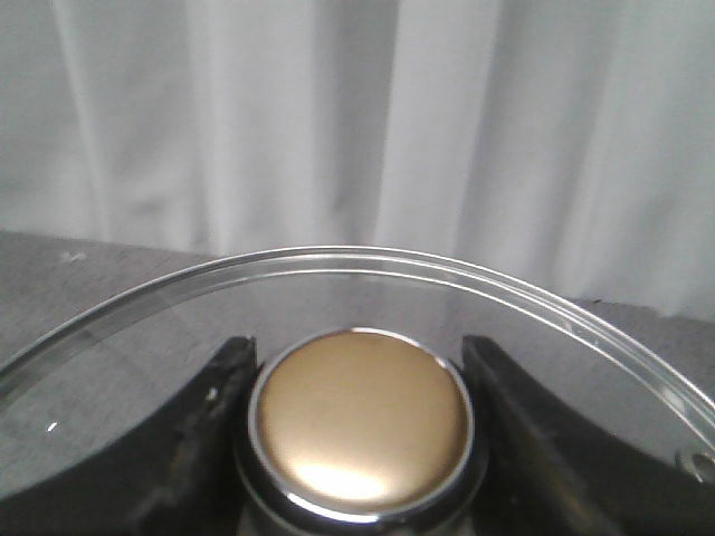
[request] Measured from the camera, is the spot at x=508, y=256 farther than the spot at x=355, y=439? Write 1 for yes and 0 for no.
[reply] 1
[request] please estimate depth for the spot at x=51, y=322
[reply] 0.481 m.
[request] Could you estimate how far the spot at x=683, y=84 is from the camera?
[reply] 0.412 m.
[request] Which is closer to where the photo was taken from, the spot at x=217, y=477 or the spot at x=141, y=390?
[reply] The spot at x=217, y=477.
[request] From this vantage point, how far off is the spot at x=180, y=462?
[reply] 0.065 m.
